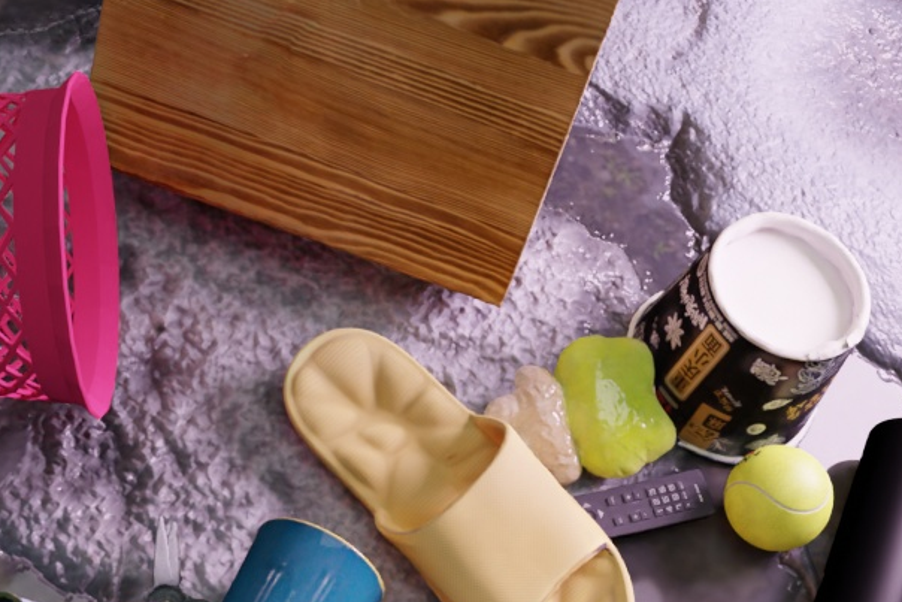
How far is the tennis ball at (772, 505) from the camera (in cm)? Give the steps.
Edge pixels: (723, 498), (834, 498)
Actual size ≈ 6.8 cm
Size in the image = 834 - 723 = 111 px
Focal length ≈ 1370 px
Depth = focal length × actual size / size in the image = 1370 × 6.8 / 111 = 83.9 cm
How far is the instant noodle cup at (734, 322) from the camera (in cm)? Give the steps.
Edge pixels: (677, 445), (864, 272)
Actual size ≈ 16.0 cm
Size in the image = √((864 - 677)² + (445 - 272)²) = 255 px
Depth = focal length × actual size / size in the image = 1370 × 16.0 / 255 = 86.0 cm
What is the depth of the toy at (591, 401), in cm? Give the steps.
Edge pixels: (497, 419), (643, 343)
Actual size ≈ 10.1 cm
Size in the image = √((643 - 497)² + (419 - 343)²) = 165 px
Depth = focal length × actual size / size in the image = 1370 × 10.1 / 165 = 83.9 cm
